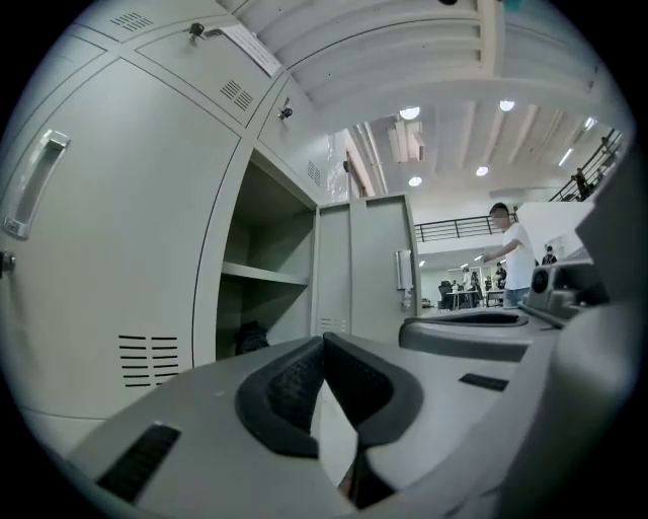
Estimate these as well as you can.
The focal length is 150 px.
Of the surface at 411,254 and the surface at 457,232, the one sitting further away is the surface at 457,232.
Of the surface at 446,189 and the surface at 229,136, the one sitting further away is the surface at 446,189.
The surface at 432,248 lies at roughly 15.7 ft from the camera.
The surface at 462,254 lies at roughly 13.9 ft from the camera.
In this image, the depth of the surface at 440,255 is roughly 15.2 ft.
